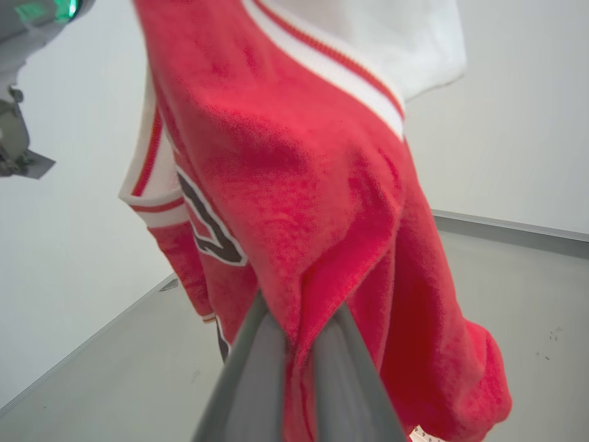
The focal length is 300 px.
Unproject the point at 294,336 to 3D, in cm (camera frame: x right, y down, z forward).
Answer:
(0.0, 2.8, 7.1)

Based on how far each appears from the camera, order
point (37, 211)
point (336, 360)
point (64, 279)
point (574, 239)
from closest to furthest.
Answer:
point (336, 360), point (37, 211), point (64, 279), point (574, 239)

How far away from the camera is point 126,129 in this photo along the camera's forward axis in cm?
62.6

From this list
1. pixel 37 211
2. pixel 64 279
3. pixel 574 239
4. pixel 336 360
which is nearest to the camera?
pixel 336 360

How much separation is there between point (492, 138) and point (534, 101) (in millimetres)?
98

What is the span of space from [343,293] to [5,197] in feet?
2.185

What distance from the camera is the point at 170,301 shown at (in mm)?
826

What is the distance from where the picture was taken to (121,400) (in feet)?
1.989

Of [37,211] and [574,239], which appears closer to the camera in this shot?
[37,211]

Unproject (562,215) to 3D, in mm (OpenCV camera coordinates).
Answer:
(587, -11, 653)

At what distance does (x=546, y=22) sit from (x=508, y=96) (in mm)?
132

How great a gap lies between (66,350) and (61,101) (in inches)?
20.28

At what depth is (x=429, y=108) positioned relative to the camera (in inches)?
27.27

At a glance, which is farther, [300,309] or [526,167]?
[526,167]

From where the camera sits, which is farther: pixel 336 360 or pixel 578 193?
pixel 578 193

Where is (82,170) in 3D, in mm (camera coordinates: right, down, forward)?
(-420, -99, 577)

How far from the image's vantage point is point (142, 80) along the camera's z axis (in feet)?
2.031

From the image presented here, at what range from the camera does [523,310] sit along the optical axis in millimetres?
605

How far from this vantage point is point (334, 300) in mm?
73

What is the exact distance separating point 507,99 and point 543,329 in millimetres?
455

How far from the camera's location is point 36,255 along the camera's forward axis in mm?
549

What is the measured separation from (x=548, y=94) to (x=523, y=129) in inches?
2.96

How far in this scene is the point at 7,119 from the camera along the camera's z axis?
0.308ft
